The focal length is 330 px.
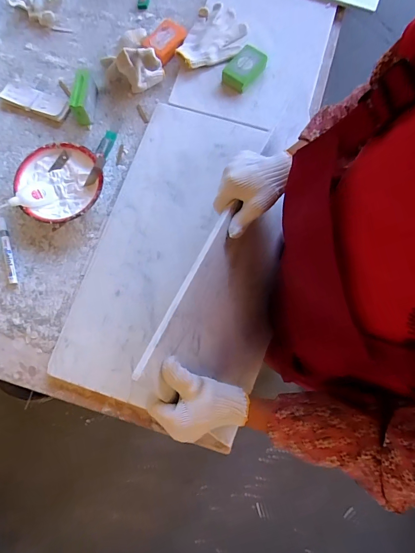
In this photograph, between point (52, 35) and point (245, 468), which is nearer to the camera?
point (52, 35)

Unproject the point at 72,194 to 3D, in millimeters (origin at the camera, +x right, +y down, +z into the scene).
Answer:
(-277, -169, 678)

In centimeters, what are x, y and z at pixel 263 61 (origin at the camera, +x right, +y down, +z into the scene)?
(12.7, -48.9, 75.1)

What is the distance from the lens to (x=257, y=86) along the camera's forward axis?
0.747m

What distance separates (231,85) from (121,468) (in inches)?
55.08

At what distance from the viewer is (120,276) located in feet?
2.127

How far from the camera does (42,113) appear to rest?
0.744 meters

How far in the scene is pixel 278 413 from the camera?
0.395 m

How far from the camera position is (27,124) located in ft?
2.489

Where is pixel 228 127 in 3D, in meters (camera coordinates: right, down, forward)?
(0.046, -0.328, 0.726)

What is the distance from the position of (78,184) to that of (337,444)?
63.9 cm

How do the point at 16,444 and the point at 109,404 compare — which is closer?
the point at 109,404

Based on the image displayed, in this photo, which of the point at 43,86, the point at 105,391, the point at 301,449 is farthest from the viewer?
the point at 43,86

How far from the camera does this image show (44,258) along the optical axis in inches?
26.43

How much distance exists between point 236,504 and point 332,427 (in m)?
1.179

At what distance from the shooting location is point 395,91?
10.12 inches

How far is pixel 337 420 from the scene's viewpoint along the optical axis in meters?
0.378

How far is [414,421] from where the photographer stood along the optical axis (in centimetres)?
32.8

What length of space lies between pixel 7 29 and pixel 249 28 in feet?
1.994

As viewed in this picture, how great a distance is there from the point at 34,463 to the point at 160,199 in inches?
51.02

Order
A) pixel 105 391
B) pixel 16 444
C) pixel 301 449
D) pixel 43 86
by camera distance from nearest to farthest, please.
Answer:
pixel 301 449
pixel 105 391
pixel 43 86
pixel 16 444

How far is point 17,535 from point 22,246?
1265 mm

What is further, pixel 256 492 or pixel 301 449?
pixel 256 492
